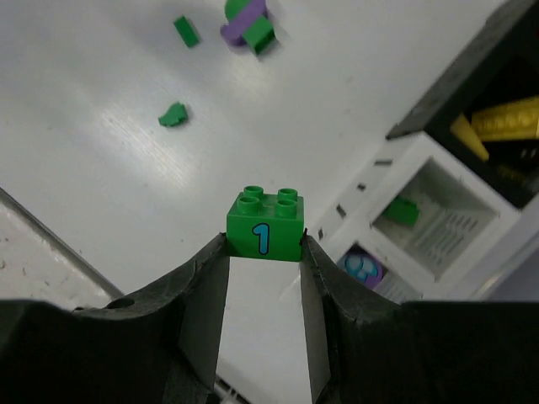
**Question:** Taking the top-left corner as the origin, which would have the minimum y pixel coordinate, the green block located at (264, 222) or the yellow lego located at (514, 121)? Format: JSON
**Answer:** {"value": "the yellow lego"}

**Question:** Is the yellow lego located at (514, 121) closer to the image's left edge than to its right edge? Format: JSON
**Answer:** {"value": "no"}

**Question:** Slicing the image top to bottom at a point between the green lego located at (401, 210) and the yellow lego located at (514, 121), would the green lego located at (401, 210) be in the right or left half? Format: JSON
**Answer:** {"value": "left"}

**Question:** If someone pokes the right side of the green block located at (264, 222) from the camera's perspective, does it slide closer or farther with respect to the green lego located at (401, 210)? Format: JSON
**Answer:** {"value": "farther"}

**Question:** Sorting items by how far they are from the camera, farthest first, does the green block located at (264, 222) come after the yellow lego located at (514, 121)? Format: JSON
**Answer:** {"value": "yes"}

